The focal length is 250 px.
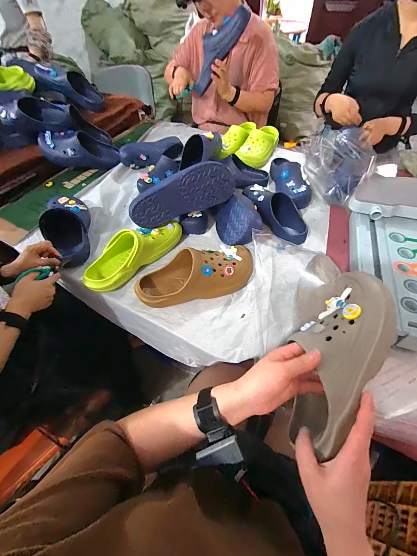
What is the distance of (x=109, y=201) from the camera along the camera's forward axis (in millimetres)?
883

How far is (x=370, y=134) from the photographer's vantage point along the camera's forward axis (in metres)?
0.960

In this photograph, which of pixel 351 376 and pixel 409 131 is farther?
pixel 409 131

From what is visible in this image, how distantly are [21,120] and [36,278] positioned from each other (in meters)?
0.655

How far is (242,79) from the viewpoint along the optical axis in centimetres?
114.3

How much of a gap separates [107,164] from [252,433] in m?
1.117

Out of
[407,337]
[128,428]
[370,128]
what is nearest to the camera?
[128,428]

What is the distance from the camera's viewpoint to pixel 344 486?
27.8 centimetres

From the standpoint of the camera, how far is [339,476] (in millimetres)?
284

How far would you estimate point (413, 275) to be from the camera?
554 millimetres

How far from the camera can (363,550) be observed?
0.259 meters

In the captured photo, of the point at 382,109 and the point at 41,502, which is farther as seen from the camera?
the point at 382,109

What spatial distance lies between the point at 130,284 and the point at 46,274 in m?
0.204

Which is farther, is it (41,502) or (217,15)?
(217,15)

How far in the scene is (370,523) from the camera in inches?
30.55

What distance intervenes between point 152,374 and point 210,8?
5.068ft

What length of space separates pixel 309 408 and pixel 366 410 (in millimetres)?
96

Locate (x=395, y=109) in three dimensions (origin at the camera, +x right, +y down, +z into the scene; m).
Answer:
(0.809, -0.728, 1.061)

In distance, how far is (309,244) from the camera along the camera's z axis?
0.726 m

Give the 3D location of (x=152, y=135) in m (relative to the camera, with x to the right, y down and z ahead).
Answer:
(-0.286, -0.731, 1.255)

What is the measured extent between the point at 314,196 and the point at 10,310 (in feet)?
3.017

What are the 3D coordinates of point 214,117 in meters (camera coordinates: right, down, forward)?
(0.031, -0.860, 1.315)

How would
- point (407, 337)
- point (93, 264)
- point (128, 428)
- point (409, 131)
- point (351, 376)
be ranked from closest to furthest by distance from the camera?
1. point (351, 376)
2. point (128, 428)
3. point (407, 337)
4. point (93, 264)
5. point (409, 131)
